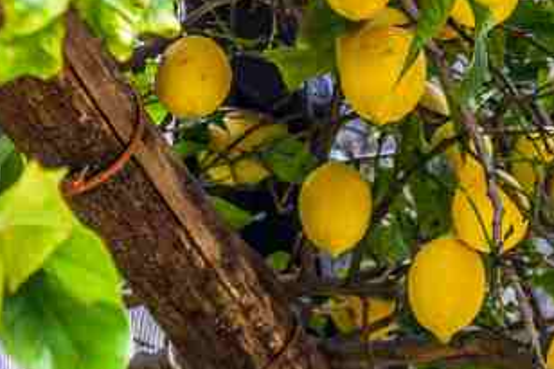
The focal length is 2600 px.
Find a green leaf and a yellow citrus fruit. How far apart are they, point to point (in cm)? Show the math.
Green leaf: at (33, 224), depth ≈ 136.1 cm
Yellow citrus fruit: at (380, 69), depth ≈ 205.7 cm
Difference in the image plane ≈ 21.1 cm
Depth difference = 205.7 - 136.1 = 69.6 cm
Straight-line distance = sqrt(difference in the image plane^2 + depth difference^2) = sqrt(21.1^2 + 69.6^2) = 72.7 cm
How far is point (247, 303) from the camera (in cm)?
241.1
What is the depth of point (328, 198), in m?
2.327
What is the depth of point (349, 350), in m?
2.642
